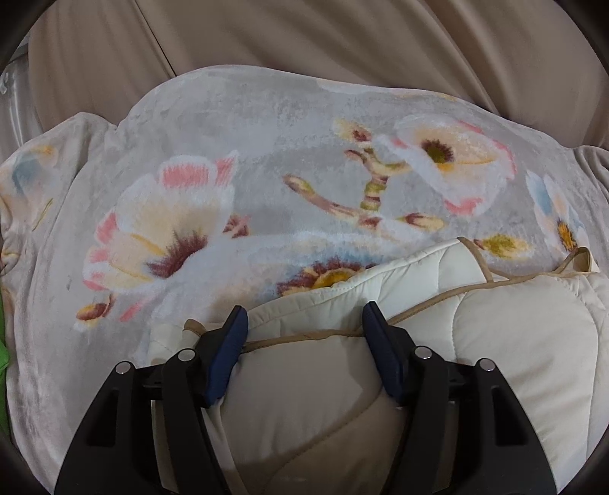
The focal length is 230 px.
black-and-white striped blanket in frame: no
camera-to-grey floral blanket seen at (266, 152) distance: 22 cm
